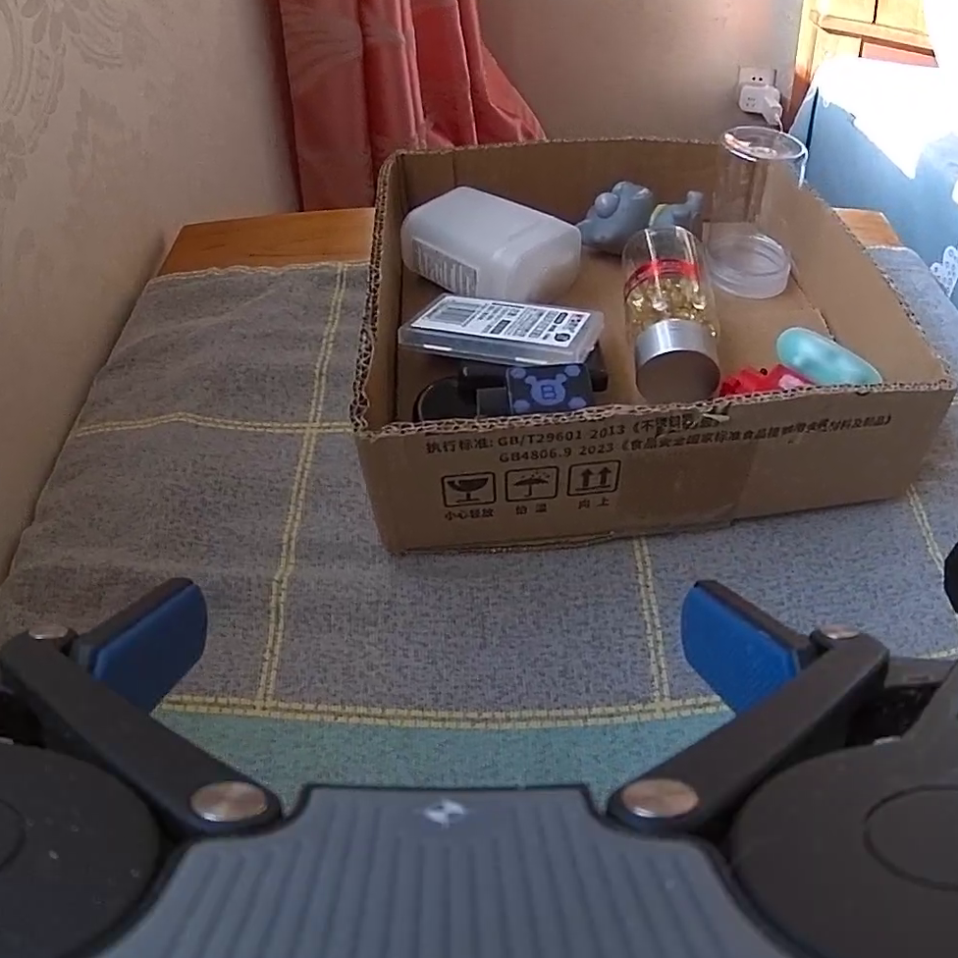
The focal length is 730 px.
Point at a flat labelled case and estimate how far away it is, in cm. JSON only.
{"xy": [503, 326], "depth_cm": 33.6}
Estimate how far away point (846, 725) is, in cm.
7.6
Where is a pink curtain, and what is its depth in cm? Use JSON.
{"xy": [395, 0], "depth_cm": 77.8}
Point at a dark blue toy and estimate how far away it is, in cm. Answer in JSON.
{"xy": [542, 393], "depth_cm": 29.5}
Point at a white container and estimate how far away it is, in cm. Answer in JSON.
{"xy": [488, 240], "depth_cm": 37.2}
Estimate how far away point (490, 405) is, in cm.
29.8
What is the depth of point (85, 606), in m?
0.292
